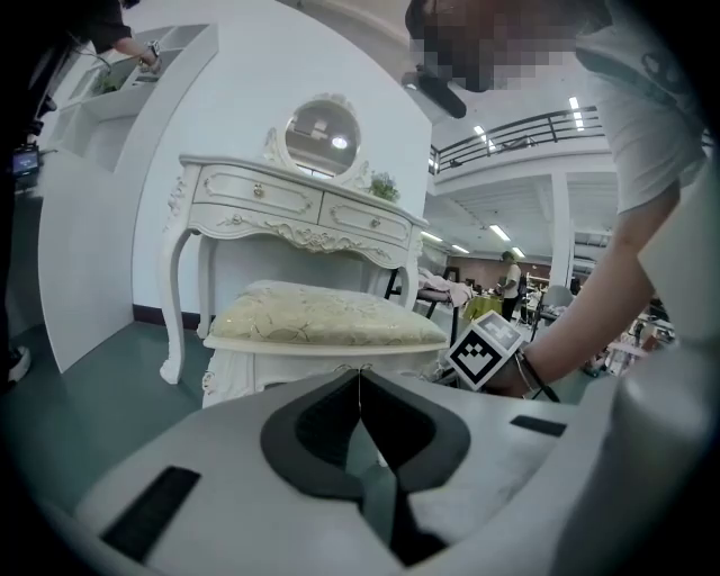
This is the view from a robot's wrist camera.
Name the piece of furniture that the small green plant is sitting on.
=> The white dressing table
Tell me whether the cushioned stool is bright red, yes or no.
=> No, it's cream and white
Range to the spot at <299, 158>?
=> 0.77 metres
How do the spot at <465, 277> and the spot at <299, 162> compare, which is closer to the camera?
=> the spot at <299, 162>
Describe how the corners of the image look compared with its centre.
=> The corners are dark, with a round black vignette from the wide-angle lens.
Please report the distance between the lens and the white dressing table near <294, 208>.
=> 0.49 metres
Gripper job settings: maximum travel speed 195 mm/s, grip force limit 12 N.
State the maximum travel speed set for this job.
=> The maximum travel speed is 195 mm/s.
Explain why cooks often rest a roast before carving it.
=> Resting lets the juices settle back into the meat, so less is lost when it is cut.
